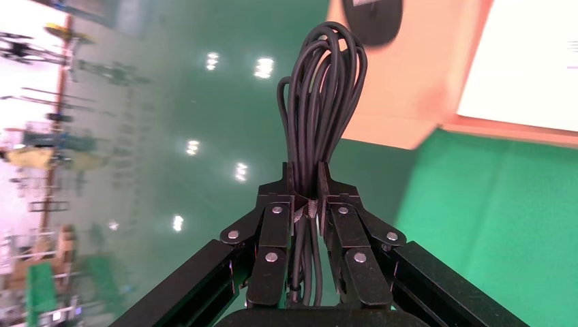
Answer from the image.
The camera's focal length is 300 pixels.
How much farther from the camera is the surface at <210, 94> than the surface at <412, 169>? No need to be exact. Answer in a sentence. Taking the surface at <412, 169> as the reference, the surface at <210, 94> is farther away by 416 mm.
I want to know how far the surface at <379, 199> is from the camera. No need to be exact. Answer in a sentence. In camera coordinates, the surface at <379, 199> has a depth of 477 mm.
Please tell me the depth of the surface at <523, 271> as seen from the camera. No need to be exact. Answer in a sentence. The surface at <523, 271> lies at roughly 355 mm from the camera.
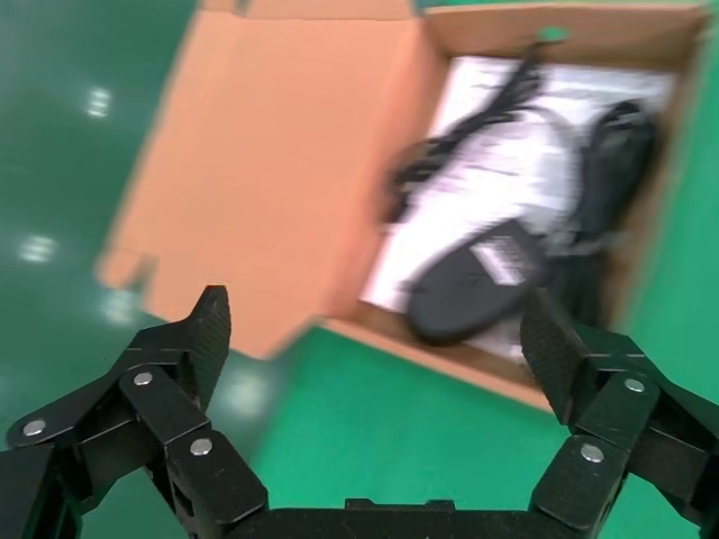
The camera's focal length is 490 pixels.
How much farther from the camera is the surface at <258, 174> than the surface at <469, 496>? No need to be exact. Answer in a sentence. Taking the surface at <469, 496> as the reference, the surface at <258, 174> is farther away by 60 mm.
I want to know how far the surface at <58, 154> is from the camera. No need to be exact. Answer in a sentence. In camera coordinates, the surface at <58, 154> has a depth of 609 mm.
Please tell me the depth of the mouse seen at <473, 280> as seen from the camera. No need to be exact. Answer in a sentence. The mouse seen at <473, 280> lies at roughly 323 mm from the camera.
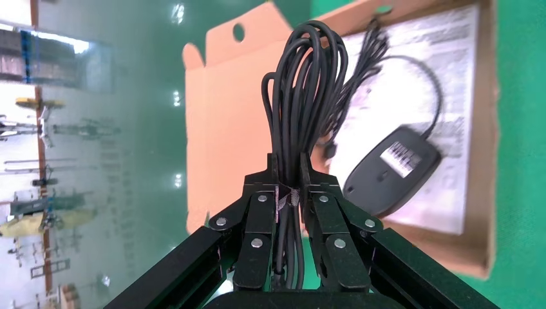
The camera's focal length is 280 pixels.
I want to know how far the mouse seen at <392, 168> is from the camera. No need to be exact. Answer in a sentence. In camera coordinates, the mouse seen at <392, 168> has a depth of 275 mm.
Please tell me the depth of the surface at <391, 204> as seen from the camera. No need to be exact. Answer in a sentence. The surface at <391, 204> lies at roughly 275 mm from the camera.
